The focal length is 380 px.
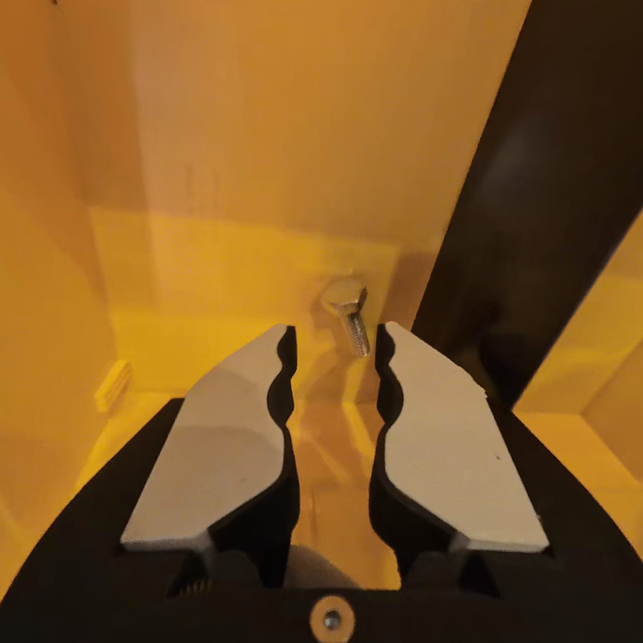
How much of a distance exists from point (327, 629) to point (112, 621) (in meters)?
0.030

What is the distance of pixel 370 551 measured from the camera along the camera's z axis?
0.448ft

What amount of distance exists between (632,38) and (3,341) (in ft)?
0.531

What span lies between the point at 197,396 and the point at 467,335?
0.289ft

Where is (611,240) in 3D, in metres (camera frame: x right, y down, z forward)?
(0.060, -0.016, 0.078)

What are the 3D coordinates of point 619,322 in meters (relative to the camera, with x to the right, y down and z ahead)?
(0.153, 0.002, 0.186)

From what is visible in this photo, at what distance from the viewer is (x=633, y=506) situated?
175mm

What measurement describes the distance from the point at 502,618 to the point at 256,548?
43mm

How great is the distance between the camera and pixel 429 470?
0.230ft

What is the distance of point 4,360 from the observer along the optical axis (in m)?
0.103

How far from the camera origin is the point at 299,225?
0.480ft

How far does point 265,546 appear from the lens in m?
0.070

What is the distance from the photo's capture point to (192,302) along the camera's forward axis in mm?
160

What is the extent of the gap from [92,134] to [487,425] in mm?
142

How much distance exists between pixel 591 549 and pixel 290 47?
142 millimetres

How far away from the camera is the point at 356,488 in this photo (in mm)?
158

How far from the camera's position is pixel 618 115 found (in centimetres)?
8.1

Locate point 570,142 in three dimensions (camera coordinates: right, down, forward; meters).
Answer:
(0.060, -0.042, 0.093)
